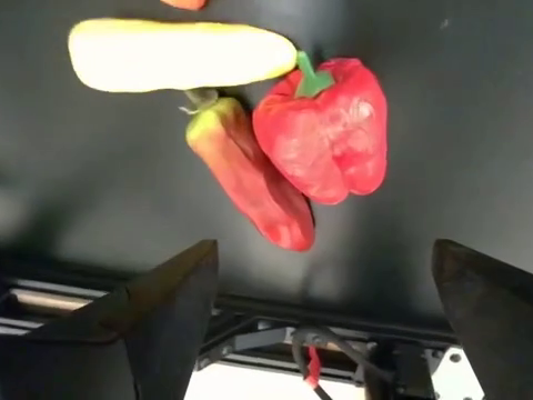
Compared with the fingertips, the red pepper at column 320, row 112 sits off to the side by 0.001 m to the left.
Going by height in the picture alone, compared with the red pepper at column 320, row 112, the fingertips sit lower.
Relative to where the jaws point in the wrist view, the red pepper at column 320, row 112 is 0.033 m up.
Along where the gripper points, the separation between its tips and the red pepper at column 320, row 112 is 0.080 m.
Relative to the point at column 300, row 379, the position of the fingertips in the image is higher.
